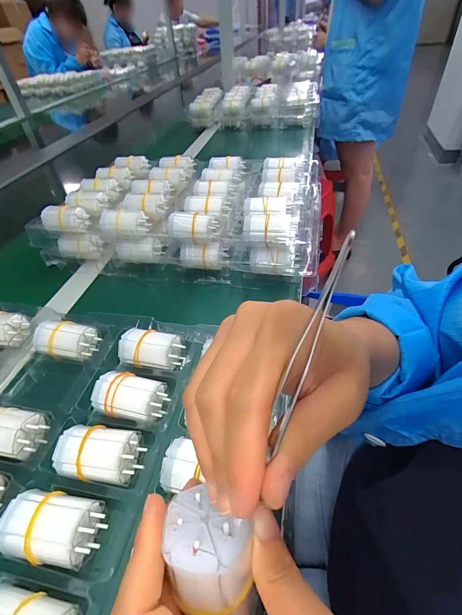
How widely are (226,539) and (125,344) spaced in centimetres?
22.3

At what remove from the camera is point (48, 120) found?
7.020 feet

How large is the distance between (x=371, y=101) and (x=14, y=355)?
143.1cm

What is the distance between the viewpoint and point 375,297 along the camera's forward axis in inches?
11.40

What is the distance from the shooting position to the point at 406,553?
8.16 inches

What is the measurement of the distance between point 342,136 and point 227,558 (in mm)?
1394

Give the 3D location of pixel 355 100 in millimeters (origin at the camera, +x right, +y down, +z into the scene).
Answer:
(473, -785, 1199)

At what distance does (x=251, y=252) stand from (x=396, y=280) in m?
0.172

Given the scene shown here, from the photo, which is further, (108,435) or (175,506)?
(108,435)

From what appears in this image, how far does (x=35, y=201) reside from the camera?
143.3 centimetres

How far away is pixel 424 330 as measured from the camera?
0.251 metres

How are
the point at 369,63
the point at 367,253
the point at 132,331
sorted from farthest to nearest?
the point at 367,253 > the point at 369,63 > the point at 132,331

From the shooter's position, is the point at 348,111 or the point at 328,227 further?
the point at 328,227

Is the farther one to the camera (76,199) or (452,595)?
(76,199)

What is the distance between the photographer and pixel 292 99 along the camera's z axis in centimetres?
89.7

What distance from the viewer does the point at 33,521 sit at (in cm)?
20.5

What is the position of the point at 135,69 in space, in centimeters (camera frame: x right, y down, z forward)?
(-59.5, -147.7, 197.4)

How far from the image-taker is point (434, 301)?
9.85 inches

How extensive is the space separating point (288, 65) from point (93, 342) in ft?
4.462

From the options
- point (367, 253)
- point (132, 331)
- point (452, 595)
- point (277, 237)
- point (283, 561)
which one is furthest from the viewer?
point (367, 253)

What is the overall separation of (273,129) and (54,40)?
1723 millimetres

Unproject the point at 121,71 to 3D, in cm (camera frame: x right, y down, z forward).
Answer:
(-67.3, -145.4, 195.8)

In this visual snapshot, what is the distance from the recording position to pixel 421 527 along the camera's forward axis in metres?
0.202
